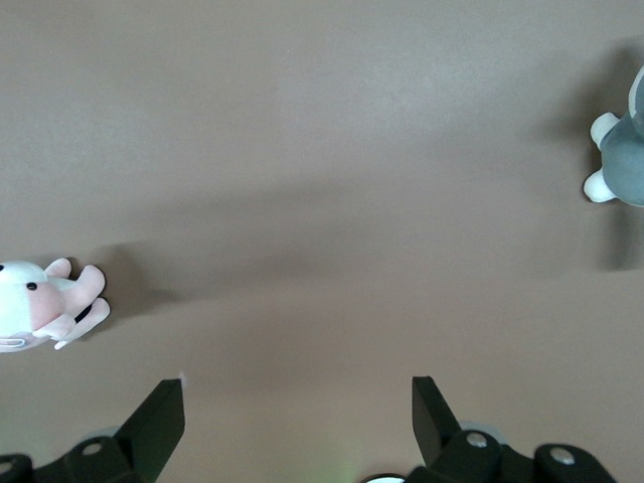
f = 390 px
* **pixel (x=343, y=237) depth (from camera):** 22.0 inches
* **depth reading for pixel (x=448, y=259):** 21.9 inches
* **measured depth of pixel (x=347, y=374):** 24.4 inches
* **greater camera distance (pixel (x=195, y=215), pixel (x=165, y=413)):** pixel (x=195, y=215)
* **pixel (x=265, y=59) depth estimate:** 19.8 inches
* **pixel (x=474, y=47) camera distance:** 18.9 inches
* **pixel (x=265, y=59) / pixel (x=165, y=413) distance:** 18.7 inches
